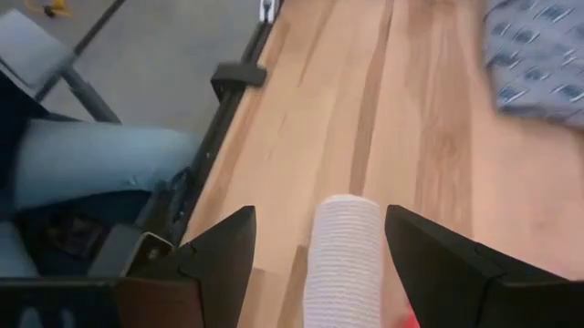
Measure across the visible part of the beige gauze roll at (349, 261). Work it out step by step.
Real size ≈ 5.2 cm
Opposite edges: (307, 261), (380, 261)
Size in pixels = 380 − 307 = 73 px
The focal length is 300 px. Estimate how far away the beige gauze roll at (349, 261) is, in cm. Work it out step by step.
Depth = focal length × real size / size in pixels = 300 × 5.2 / 73 = 21.4 cm
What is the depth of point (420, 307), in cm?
8.3
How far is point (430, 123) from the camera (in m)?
0.291
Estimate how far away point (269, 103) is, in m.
0.322
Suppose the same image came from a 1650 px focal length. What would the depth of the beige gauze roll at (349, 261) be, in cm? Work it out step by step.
Depth = focal length × real size / size in pixels = 1650 × 5.2 / 73 = 117.5 cm
